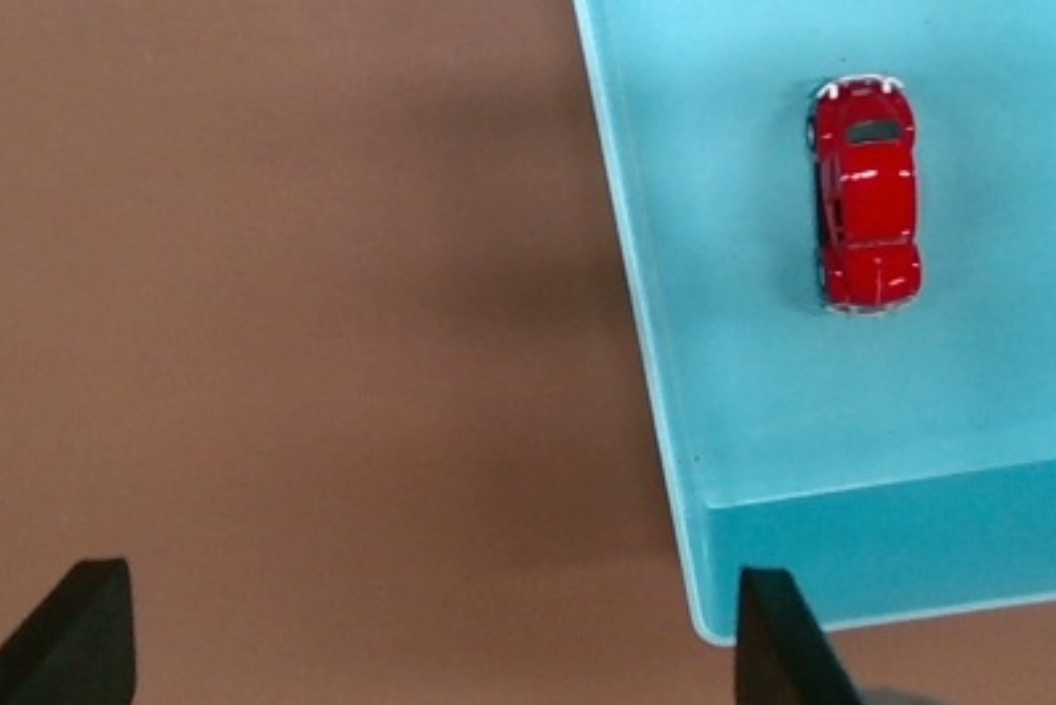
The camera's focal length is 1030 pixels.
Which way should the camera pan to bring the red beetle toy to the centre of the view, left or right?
Right.
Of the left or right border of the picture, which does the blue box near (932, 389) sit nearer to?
Right.
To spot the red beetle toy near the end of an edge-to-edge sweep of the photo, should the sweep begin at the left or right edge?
Left.
